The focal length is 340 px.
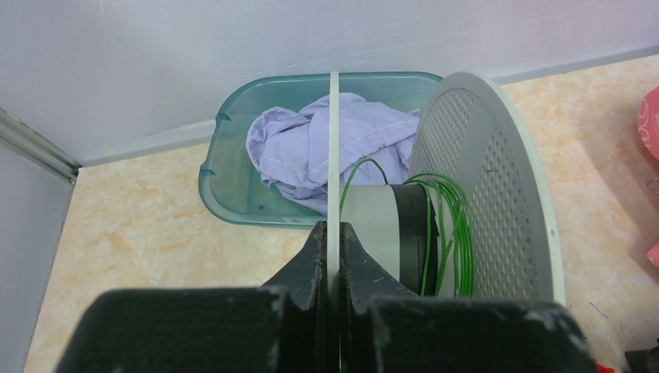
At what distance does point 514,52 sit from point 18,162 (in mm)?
845

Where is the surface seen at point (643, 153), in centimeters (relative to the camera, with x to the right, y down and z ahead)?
(45.0, -4.8, 48.3)

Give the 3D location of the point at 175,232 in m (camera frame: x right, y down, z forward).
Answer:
(-0.244, 0.071, 0.511)

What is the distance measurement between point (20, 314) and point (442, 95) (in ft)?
2.082

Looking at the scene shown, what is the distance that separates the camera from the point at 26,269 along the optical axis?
50.8 centimetres

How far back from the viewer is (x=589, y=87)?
554 mm

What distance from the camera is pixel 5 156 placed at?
1.717 ft

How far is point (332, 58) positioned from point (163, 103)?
28.9 cm

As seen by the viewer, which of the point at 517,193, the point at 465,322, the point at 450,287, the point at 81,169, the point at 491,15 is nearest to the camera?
the point at 465,322

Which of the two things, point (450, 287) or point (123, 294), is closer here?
point (123, 294)

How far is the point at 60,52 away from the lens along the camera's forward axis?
1.474ft

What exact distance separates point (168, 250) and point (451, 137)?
1.528 ft

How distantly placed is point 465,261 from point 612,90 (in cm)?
59.6

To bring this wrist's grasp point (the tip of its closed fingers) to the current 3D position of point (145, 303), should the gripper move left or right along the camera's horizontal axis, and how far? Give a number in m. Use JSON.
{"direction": "left", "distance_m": 0.019}

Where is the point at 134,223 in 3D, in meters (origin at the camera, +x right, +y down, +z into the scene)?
(-0.317, 0.058, 0.528)

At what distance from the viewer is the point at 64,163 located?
604 mm

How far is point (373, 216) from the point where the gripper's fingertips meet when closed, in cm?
2.1

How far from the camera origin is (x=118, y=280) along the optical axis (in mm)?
484

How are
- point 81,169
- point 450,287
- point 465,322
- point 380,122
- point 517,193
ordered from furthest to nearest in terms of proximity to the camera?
1. point 81,169
2. point 380,122
3. point 450,287
4. point 517,193
5. point 465,322

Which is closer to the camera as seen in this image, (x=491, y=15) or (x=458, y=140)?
(x=458, y=140)

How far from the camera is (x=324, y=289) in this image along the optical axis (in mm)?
77

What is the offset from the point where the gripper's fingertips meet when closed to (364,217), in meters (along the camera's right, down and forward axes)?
(0.014, -0.005, 0.009)

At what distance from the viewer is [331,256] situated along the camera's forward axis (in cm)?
10.0

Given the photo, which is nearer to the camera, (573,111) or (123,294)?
(123,294)

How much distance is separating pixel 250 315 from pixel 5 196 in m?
0.692

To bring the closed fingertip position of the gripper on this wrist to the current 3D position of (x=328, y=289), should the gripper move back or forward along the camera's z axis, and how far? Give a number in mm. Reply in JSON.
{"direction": "back", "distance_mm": 72}

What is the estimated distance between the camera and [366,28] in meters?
0.494
